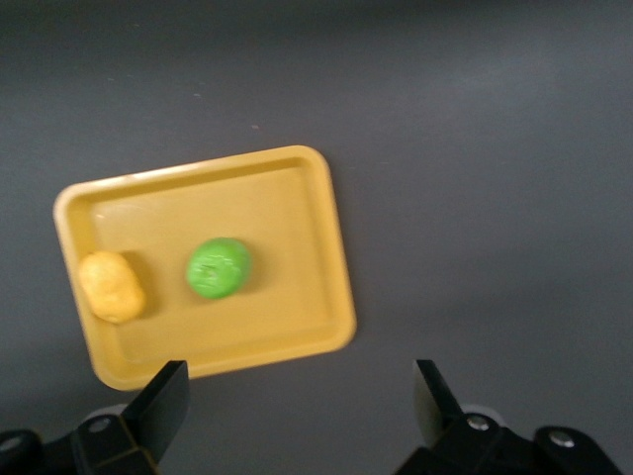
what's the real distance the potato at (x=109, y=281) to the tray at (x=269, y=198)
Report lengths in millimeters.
~214 mm
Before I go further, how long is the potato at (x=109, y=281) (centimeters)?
~8.8 cm
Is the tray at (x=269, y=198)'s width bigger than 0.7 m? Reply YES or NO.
NO
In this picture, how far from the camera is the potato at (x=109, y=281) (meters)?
~0.444 m
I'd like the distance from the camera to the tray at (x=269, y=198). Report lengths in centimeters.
~49.6 cm
